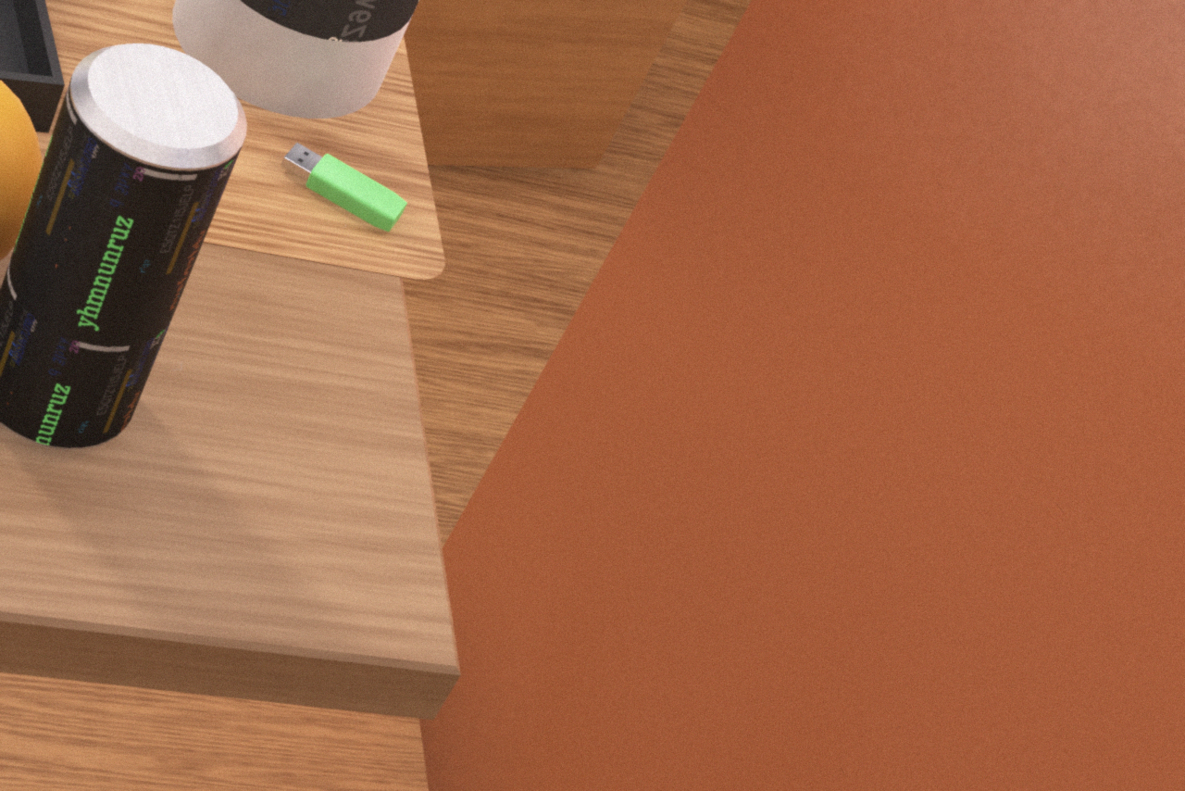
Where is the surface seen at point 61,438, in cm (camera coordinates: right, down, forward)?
(-17.0, 1.4, 76.6)

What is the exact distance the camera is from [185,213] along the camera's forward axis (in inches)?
27.83

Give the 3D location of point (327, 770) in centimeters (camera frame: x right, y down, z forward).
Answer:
(-19.1, 26.9, 172.4)

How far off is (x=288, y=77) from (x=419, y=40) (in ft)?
3.927

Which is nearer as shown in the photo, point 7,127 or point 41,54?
point 7,127

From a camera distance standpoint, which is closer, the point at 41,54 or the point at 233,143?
the point at 233,143

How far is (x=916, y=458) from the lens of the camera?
1.194 meters

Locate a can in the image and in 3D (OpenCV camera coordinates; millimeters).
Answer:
(111,240), at (-142, -46, 707)

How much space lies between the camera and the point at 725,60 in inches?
58.09

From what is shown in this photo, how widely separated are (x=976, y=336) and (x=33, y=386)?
54.7 centimetres

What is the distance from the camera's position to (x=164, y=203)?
0.699 meters

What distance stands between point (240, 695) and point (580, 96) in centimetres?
152.6

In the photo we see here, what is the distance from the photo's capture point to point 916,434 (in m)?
1.199

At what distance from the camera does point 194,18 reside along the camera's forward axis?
92.7 centimetres

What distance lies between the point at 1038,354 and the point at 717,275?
0.358 m

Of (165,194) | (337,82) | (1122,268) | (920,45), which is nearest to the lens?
(165,194)

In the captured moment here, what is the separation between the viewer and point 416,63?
2124 mm

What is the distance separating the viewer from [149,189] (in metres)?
0.694
